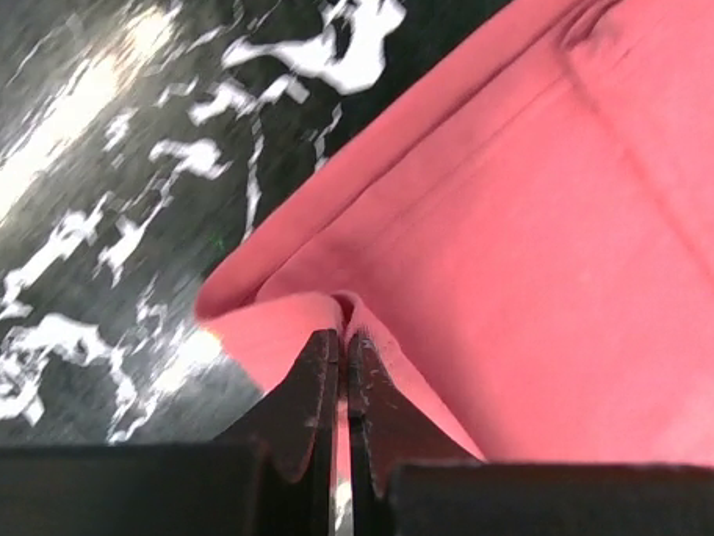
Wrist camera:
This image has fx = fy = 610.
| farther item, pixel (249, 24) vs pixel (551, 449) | pixel (551, 449) |
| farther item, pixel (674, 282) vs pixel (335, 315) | pixel (674, 282) |
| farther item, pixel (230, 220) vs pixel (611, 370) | pixel (611, 370) |
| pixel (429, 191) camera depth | 206mm |
